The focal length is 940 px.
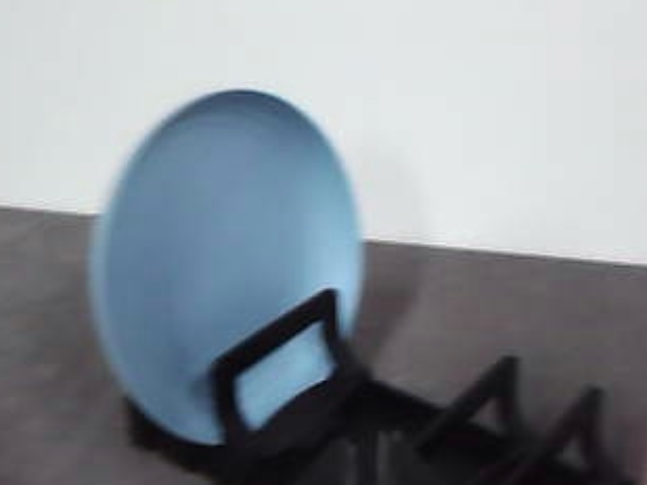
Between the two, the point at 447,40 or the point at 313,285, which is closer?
the point at 313,285

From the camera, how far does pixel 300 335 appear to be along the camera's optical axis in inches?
22.37

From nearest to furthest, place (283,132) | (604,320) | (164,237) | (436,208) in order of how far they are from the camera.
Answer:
(164,237) → (283,132) → (604,320) → (436,208)

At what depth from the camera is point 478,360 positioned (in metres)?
0.634

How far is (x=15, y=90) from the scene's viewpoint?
2.690 feet

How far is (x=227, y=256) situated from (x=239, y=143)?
0.217 feet

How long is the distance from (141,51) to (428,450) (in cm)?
45.4

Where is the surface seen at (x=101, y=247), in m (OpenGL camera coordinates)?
(-0.109, -0.003, -0.471)

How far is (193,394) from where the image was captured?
52.8 cm

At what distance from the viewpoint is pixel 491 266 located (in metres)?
0.750

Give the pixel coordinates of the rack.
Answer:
(514, 467)

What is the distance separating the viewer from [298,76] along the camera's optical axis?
0.752 meters

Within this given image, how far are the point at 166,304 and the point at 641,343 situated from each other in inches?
13.20

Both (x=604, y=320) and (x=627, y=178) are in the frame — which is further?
(x=627, y=178)

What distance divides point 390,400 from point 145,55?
0.371 meters

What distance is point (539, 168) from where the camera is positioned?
28.97 inches

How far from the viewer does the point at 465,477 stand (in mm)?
519

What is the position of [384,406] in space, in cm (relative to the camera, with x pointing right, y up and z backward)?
(3.7, -10.0, -57.2)
